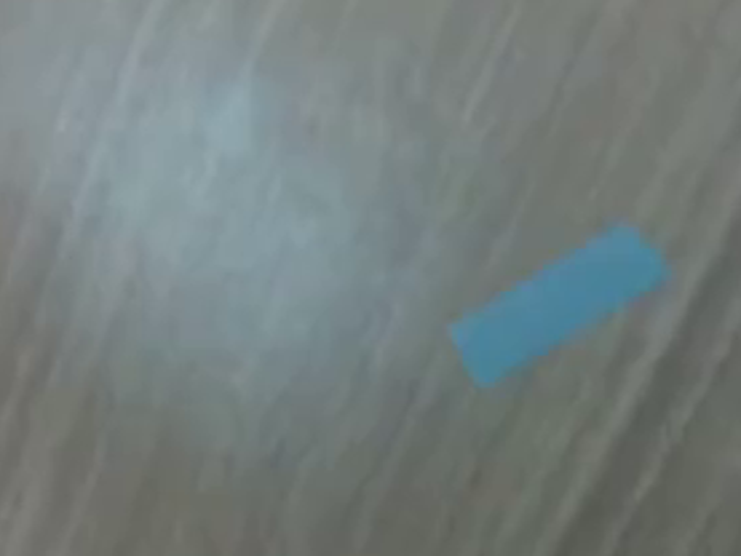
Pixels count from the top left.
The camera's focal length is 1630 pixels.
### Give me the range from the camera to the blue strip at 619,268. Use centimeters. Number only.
16.8

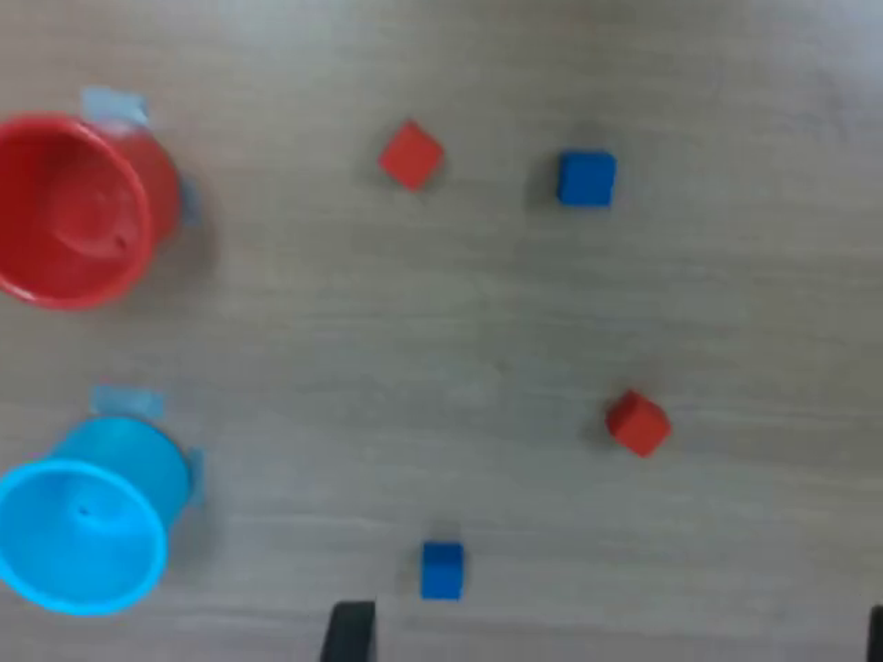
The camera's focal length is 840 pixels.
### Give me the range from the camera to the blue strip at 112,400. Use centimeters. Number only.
51.4

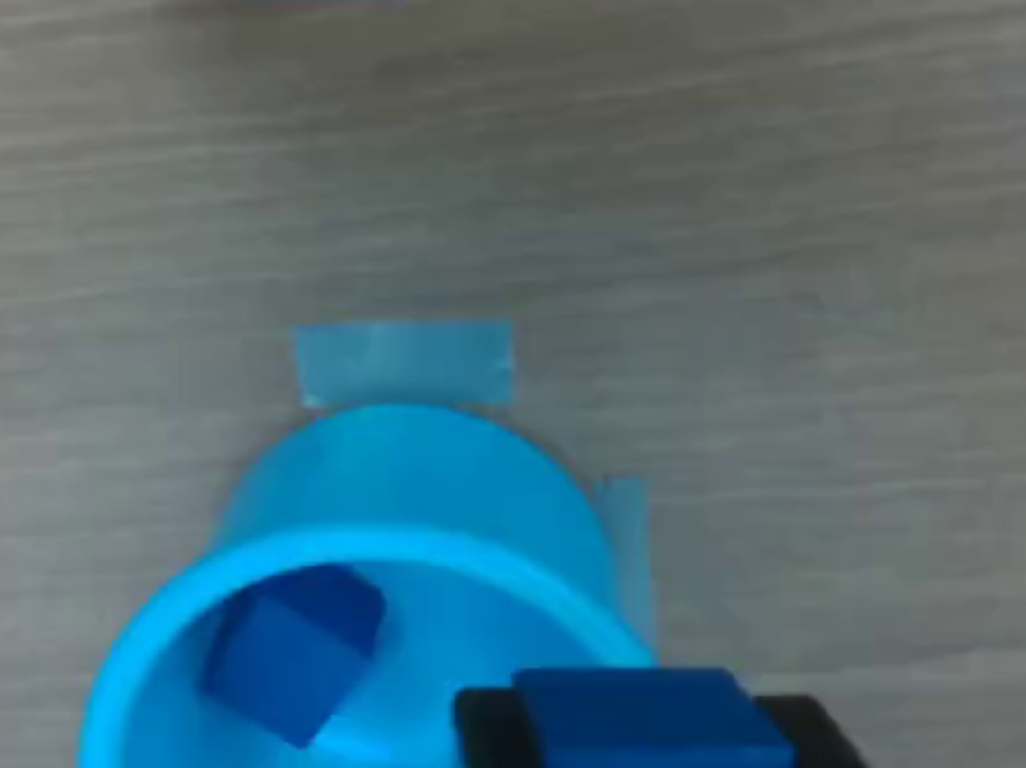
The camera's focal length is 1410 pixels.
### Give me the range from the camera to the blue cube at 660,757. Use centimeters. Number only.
14.5

